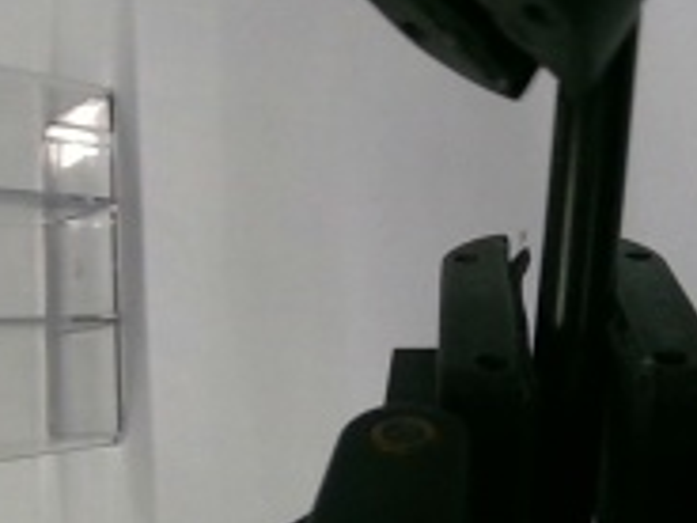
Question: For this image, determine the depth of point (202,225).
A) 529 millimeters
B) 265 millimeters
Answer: B)

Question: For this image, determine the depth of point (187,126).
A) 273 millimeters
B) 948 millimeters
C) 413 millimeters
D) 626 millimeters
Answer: A)

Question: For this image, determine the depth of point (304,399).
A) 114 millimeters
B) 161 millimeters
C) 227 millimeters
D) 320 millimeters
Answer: C)

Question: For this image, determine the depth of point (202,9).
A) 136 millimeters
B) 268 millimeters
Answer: B)

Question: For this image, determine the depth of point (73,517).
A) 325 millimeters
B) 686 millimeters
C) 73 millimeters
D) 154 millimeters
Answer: A)

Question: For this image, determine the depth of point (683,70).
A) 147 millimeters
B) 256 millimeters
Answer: A)

